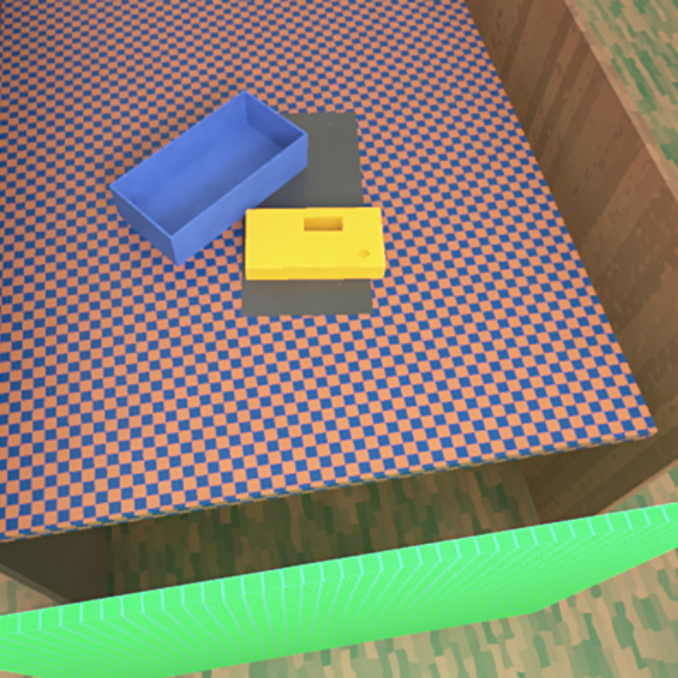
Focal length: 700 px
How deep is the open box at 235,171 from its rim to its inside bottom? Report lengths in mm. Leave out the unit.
72
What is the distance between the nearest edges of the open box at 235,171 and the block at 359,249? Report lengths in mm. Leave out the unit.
15
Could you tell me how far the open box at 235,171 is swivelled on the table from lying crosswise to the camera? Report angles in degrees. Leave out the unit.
47
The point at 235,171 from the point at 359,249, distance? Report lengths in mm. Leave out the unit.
280
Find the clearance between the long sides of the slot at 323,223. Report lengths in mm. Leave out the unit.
28
